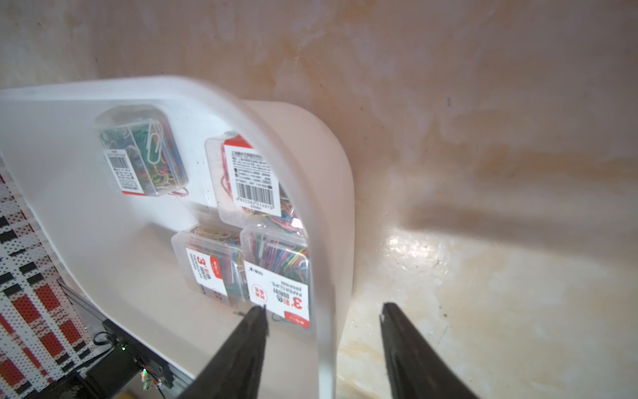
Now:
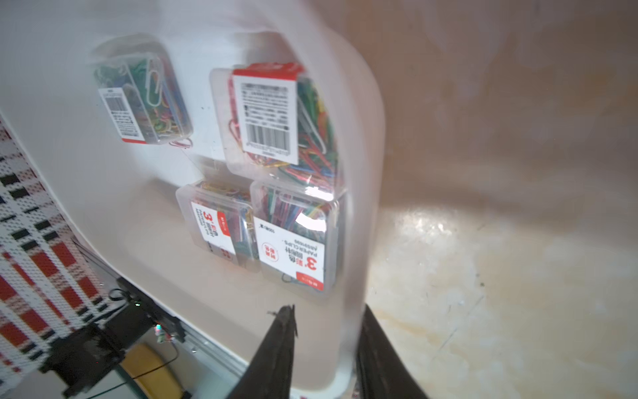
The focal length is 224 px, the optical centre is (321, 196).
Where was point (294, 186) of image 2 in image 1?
[279, 232]
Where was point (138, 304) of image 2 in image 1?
[124, 348]
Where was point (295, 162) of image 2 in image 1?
[279, 214]
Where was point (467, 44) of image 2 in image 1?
[405, 123]
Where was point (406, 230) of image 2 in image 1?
[377, 268]
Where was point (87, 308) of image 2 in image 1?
[68, 356]
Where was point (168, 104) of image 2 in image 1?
[166, 161]
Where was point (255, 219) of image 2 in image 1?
[245, 263]
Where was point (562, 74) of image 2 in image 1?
[475, 147]
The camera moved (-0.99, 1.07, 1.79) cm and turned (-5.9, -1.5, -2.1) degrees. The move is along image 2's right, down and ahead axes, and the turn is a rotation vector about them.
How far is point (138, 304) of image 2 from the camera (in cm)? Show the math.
Match in image 1: (124, 348)
Lens distortion: small, but non-square pixels can throw off triangulation
Depth by eye ~ 43.5 cm
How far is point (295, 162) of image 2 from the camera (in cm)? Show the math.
Match in image 1: (279, 214)
Lens distortion: small
Corrected for the turn = (279, 214) rotated by (5.9, 1.5, 2.1) degrees = (285, 189)
Shift in y = 189 - 162 = 27 px
Pixels from centre = 189 - 196 = -7 px
Depth = (focal length * move down - pixels from centre * move ahead) / shift = (224 * 1.07 - (-7) * 1.79) / 27 = (239.68 - (-12.53)) / 27 = 252.21 / 27 = 9.3 cm
